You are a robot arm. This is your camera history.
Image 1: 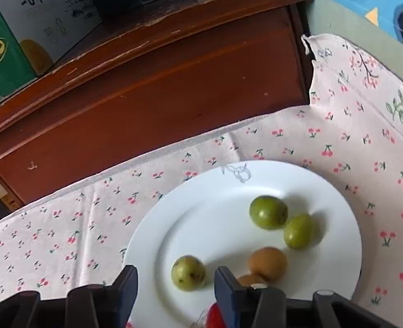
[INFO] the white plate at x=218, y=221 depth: 0.278 m.
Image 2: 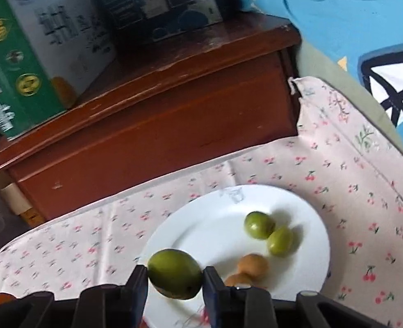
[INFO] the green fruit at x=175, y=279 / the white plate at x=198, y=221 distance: 0.226 m.
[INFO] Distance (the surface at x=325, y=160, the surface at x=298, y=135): 0.068 m.
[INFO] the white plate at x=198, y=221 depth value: 0.359 m.
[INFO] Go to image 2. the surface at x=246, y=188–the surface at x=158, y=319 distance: 0.183 m.
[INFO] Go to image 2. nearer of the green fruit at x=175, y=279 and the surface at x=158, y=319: The green fruit at x=175, y=279.
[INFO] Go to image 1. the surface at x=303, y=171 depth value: 0.275 m.
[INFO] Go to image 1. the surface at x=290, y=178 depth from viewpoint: 0.278 m.
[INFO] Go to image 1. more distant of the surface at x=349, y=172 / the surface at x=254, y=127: The surface at x=254, y=127.
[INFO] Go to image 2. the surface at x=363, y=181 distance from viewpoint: 0.299 m.
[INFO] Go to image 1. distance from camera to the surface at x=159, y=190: 0.344 m.
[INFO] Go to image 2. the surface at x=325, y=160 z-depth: 0.373 m.
